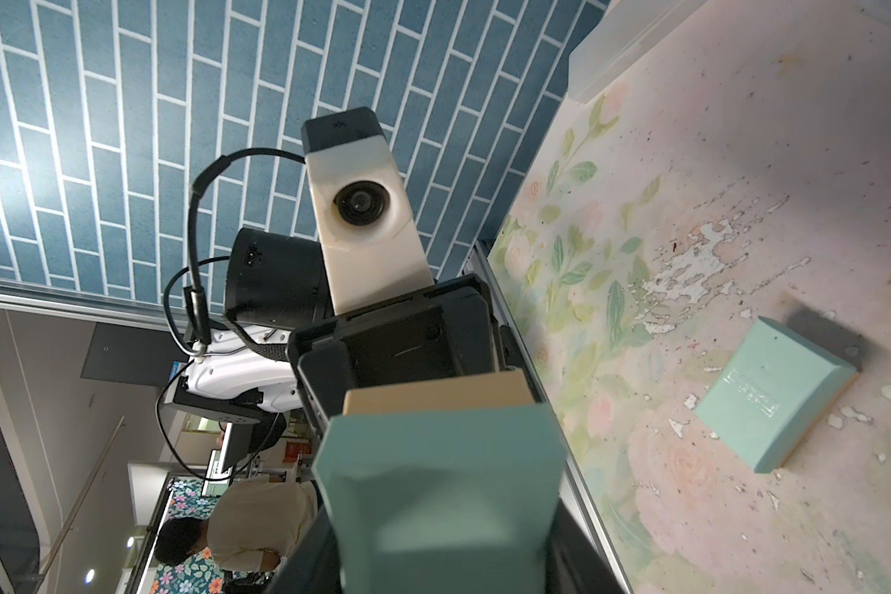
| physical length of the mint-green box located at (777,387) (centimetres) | 7.9 |
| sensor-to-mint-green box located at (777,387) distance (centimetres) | 24.4 |
